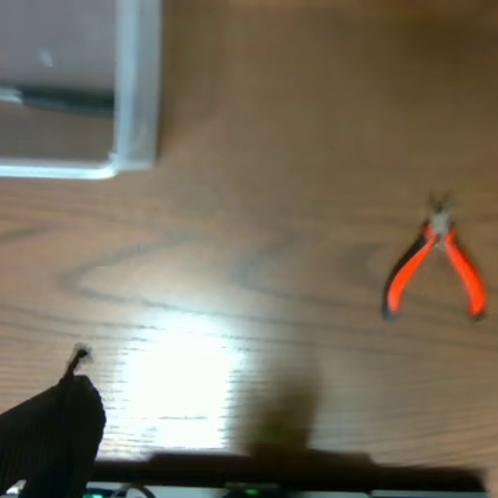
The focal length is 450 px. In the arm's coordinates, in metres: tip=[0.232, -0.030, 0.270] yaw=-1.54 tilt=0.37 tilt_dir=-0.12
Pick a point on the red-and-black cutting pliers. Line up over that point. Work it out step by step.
Red-and-black cutting pliers: at (439, 230)
Spot straight below the gripper: (296, 268)
Gap right in the image ~ 0.116 m
Gap up in the image ~ 0.031 m
Image right, in the arm's axes = (cos(yaw), sin(yaw)) = (cos(-1.54), sin(-1.54)) = (0.031, -1.000)
Image up, in the arm's axes = (-sin(yaw), cos(yaw)) = (1.000, 0.031)
Move = gap right * image right + gap up * image up = 0.116 * (0.031, -1.000) + 0.031 * (1.000, 0.031) = (0.035, -0.115) m
Target = tip + move = (0.232, -0.030) + (0.035, -0.115) = (0.267, -0.145) m
Distance to move = sqrt(0.035**2 + (-0.115)**2) = 0.120 m
Lined up already (within 0.02 m)? 0.120 >= 0.02, so no
